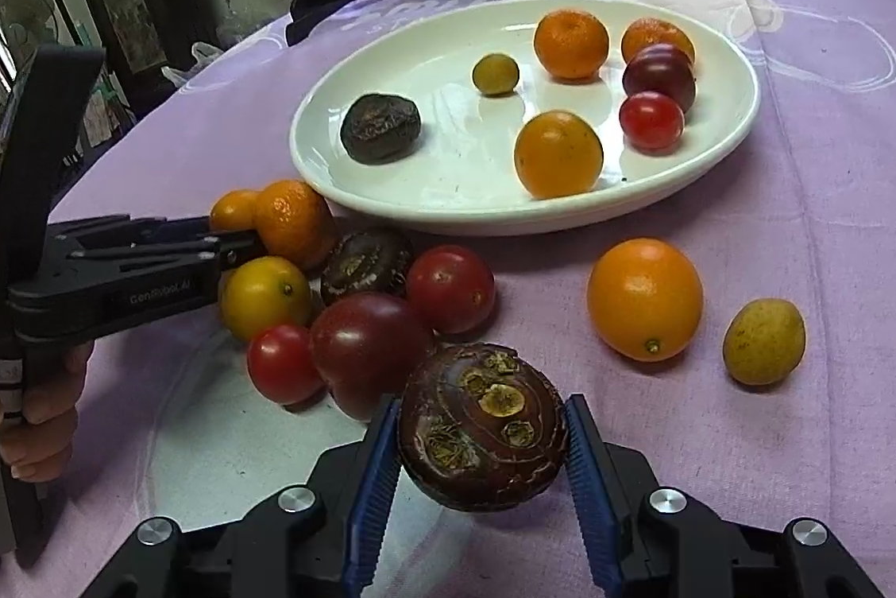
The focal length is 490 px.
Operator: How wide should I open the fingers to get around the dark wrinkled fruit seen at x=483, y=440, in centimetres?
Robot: approximately 3.8 centimetres
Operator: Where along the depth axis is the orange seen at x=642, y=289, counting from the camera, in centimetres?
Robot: approximately 13.8 centimetres
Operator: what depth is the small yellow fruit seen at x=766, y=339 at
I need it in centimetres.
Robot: approximately 12.6 centimetres
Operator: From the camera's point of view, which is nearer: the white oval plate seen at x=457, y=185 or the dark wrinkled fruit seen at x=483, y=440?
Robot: the dark wrinkled fruit
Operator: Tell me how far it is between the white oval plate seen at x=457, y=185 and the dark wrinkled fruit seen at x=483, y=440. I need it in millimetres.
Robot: approximately 150 millimetres
